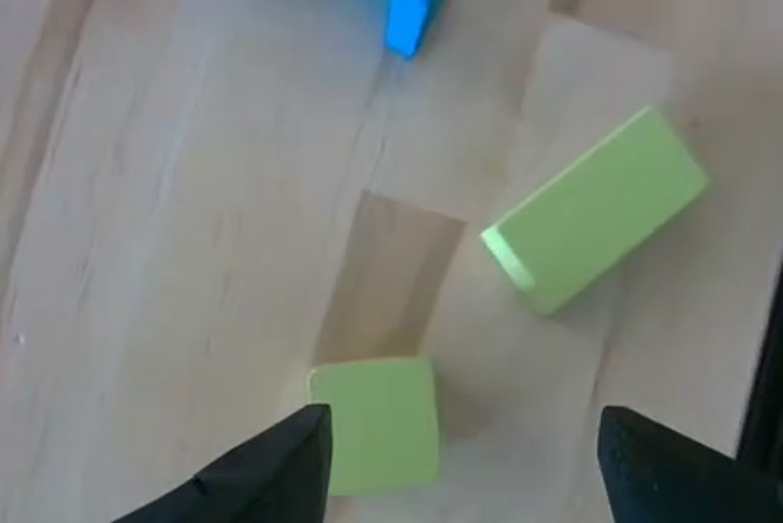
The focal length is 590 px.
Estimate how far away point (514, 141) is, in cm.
17.0
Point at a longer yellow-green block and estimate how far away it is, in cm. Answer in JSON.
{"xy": [596, 210], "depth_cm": 16.0}
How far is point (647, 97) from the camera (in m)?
0.177
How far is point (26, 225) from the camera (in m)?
0.151
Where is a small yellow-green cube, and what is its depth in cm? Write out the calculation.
Position in the image: (377, 423)
Endpoints: (368, 359), (383, 491)
Apparent span = √((383 - 368)² + (491 - 359)²) = 133 px
Real span ≈ 3.2 cm
Depth = focal length · real span / apparent span = 590 · 3.2 / 133 = 14.2 cm
